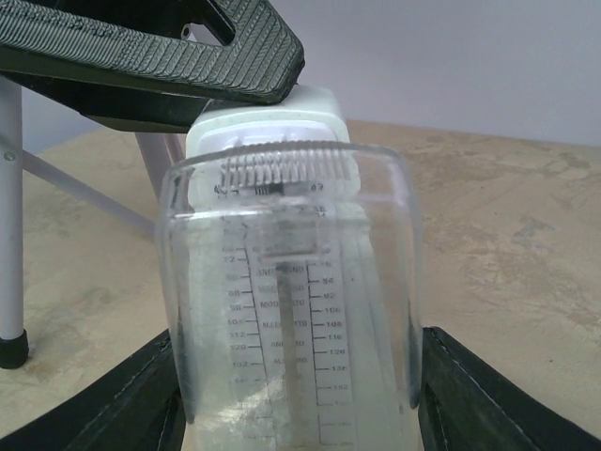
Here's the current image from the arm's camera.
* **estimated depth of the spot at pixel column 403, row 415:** 0.080 meters.
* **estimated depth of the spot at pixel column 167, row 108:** 0.122 meters.
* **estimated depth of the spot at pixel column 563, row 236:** 0.347 meters.
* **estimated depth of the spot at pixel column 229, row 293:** 0.079 meters.
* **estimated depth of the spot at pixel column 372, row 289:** 0.080 meters.
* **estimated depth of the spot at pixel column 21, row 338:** 0.260 meters.
